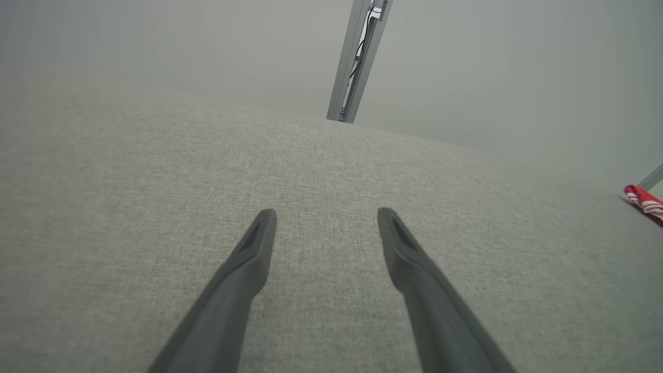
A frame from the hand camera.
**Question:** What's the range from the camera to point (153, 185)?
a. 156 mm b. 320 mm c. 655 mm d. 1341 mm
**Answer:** a. 156 mm

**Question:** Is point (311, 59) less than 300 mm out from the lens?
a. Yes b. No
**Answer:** b. No

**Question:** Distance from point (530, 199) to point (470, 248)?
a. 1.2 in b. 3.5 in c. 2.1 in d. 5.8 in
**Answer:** d. 5.8 in

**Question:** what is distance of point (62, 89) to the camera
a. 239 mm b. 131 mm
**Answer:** a. 239 mm

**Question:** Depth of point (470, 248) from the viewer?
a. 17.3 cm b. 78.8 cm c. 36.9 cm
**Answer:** a. 17.3 cm

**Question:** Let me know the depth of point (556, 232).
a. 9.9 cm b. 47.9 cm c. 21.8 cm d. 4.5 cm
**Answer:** c. 21.8 cm

